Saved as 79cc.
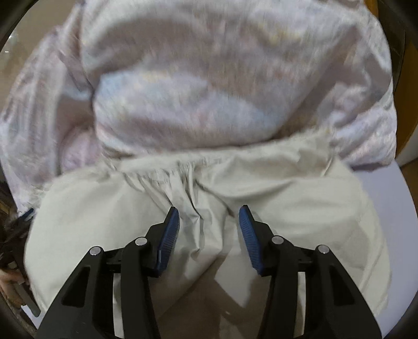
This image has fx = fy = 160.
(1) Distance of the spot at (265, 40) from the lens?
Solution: Approx. 12.5 cm
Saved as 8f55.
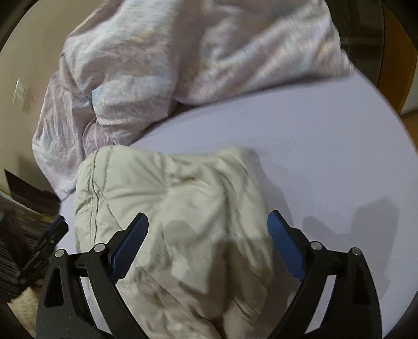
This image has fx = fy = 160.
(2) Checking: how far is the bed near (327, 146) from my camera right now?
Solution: Approx. 16.4 cm
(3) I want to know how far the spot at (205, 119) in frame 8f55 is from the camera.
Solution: Approx. 27.8 cm
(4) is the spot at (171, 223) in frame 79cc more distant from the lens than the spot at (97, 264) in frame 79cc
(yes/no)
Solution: Yes
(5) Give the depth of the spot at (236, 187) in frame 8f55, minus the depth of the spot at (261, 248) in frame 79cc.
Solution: 9.1 cm
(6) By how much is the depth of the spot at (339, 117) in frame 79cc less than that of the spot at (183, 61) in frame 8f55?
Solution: 4.3 cm
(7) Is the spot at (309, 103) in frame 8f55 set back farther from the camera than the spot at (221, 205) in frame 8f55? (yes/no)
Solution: Yes
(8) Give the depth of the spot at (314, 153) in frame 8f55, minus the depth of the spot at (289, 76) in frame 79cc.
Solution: 2.3 cm
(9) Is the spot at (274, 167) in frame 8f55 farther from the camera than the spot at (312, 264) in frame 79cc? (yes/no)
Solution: Yes
